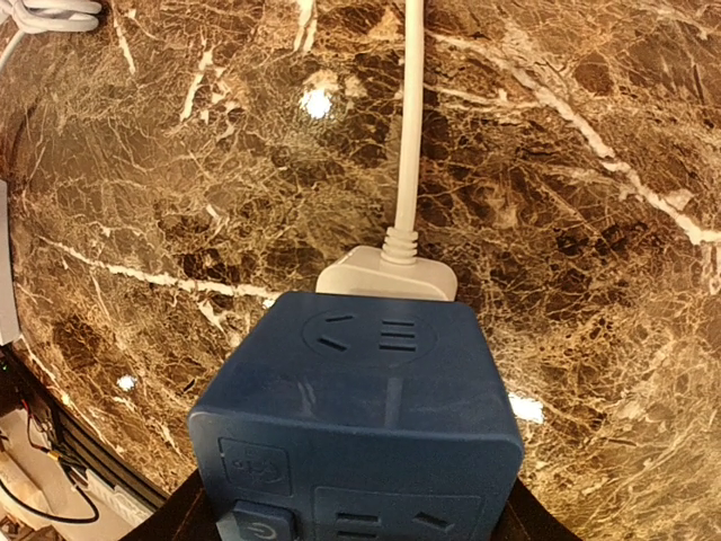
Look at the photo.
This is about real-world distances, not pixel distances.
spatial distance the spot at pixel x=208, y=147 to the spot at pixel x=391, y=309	131 mm
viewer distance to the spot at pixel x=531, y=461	161 mm
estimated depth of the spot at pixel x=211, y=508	70 mm
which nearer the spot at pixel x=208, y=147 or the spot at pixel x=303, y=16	the spot at pixel x=303, y=16
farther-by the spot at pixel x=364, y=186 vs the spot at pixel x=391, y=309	56 mm
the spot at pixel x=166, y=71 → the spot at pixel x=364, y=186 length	130 mm
